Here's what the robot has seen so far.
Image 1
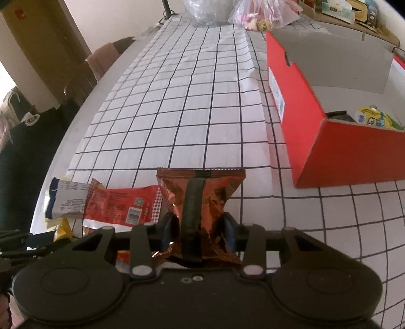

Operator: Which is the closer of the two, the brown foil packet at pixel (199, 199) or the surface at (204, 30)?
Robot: Pretty sure it's the brown foil packet at pixel (199, 199).
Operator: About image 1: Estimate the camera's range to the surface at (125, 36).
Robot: Looks like 86.5 cm.
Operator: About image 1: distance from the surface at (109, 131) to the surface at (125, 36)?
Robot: Just about 96.8 cm.
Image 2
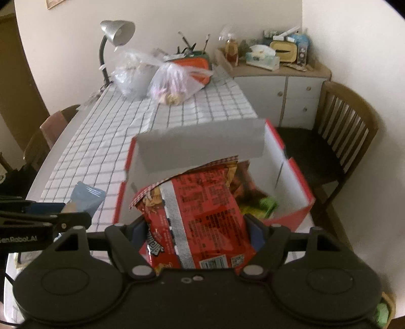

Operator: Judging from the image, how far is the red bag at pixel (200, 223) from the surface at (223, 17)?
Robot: approx 114.9 cm
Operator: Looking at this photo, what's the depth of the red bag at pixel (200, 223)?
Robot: 11.7 cm.
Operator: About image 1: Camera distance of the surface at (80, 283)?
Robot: Estimated at 4.3 cm.
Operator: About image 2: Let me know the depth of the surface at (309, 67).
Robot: I'd estimate 82.3 cm.
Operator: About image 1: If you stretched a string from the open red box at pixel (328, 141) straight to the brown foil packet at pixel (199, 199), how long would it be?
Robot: I get 10.7 cm.
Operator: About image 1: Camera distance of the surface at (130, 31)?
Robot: Its depth is about 83.8 cm.
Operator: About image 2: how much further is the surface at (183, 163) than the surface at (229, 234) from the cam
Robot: By about 31.0 cm.
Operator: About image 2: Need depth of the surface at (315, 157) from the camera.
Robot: Its depth is about 83.5 cm.
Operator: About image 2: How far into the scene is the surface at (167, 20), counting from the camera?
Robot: It's roughly 78.9 cm from the lens.
